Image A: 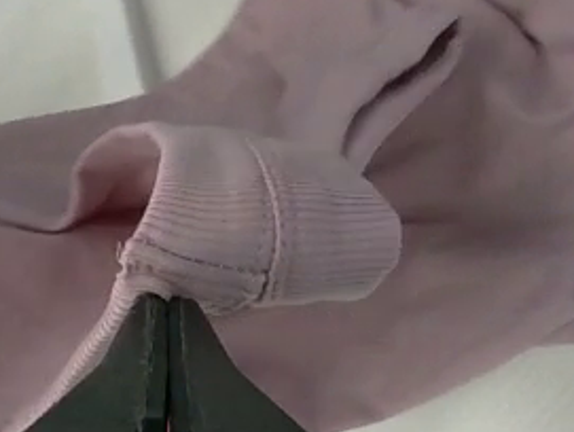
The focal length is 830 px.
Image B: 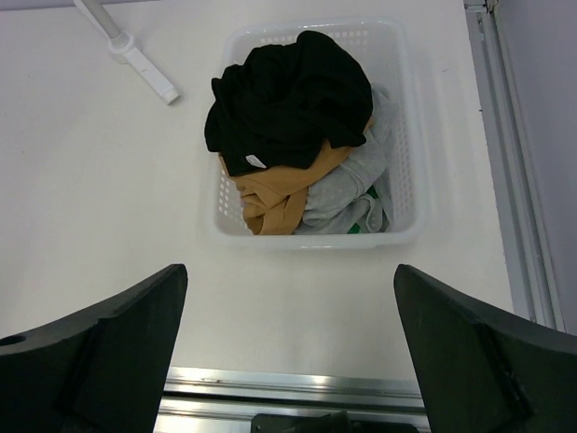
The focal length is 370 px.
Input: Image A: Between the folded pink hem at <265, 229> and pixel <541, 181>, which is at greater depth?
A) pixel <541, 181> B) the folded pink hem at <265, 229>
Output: A
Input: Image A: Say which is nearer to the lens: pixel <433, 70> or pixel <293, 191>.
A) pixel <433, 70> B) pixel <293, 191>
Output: B
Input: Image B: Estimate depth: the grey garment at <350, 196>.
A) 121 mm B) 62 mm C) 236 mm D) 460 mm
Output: D
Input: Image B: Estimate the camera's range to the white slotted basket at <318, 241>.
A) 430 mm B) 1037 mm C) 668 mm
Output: A
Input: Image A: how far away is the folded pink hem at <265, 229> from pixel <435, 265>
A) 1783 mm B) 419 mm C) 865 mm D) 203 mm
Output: D
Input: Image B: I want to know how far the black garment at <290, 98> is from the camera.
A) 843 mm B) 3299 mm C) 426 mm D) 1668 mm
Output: C
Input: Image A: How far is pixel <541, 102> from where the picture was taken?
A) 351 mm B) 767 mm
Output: A
